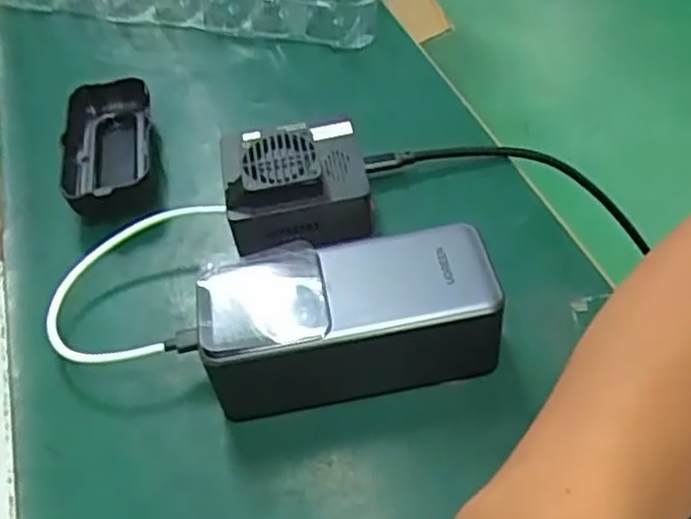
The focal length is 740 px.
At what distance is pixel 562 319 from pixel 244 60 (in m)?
0.304

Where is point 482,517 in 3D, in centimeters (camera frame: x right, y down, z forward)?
(4.0, 7.4, 21.1)

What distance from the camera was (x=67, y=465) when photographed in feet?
1.074

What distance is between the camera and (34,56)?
531mm

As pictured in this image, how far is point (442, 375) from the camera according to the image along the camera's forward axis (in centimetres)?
33.4

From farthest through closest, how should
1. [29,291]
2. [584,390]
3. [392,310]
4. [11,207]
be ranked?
[11,207] → [29,291] → [392,310] → [584,390]

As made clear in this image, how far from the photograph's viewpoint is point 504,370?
0.343 m

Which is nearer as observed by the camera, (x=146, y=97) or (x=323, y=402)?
(x=323, y=402)

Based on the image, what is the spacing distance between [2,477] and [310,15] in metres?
0.355

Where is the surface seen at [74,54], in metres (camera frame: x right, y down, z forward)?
(-0.199, -0.150, 0.538)

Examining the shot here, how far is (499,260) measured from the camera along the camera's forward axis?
37.7 centimetres

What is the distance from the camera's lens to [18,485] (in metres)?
0.324

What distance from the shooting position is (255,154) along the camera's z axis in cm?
38.5

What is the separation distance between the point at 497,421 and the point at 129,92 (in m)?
0.310

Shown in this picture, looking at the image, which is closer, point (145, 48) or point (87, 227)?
point (87, 227)

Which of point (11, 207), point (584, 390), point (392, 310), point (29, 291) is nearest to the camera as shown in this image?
point (584, 390)

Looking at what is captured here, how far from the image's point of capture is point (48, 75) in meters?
0.513

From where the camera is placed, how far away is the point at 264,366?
31.0 cm

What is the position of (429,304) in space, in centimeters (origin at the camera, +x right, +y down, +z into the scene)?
(3.5, 1.9, 30.9)

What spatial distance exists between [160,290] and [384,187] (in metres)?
0.139

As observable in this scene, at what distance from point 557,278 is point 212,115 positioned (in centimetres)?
24.9

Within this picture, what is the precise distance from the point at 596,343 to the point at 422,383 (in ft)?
0.282

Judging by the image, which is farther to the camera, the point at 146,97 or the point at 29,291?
the point at 146,97
